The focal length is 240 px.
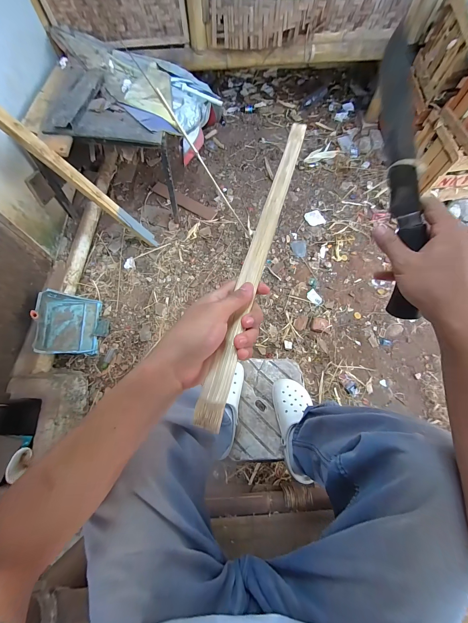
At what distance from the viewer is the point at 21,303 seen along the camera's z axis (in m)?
1.079

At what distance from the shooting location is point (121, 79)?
1242 millimetres

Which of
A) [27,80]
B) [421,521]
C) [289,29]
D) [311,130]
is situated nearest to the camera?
[421,521]

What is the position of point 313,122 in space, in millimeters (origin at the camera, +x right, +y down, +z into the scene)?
(609, -1443, 1861)

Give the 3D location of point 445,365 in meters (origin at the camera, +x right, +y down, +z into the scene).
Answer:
(0.208, 0.053, 0.240)

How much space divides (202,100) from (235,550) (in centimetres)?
185.4

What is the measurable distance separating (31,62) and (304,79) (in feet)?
6.267

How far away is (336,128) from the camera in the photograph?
184.1cm

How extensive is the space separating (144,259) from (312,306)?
98.5 centimetres

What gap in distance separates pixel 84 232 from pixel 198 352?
1.531 meters

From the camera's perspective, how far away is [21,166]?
1.092m

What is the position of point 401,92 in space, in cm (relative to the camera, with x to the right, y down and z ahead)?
(110.7, -144.3, 160.4)

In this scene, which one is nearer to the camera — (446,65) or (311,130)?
(446,65)

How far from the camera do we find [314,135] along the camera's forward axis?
1.804 m

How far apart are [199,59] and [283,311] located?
1553 millimetres

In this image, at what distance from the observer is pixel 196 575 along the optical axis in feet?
0.964

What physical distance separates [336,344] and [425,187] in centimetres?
109.9

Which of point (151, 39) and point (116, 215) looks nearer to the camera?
point (116, 215)

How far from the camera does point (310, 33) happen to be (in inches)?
54.28

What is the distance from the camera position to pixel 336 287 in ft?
4.485

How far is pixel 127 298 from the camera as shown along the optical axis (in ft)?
4.301

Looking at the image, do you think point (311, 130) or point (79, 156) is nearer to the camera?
point (79, 156)

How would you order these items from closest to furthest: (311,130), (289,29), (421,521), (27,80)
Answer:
(421,521) → (27,80) → (289,29) → (311,130)
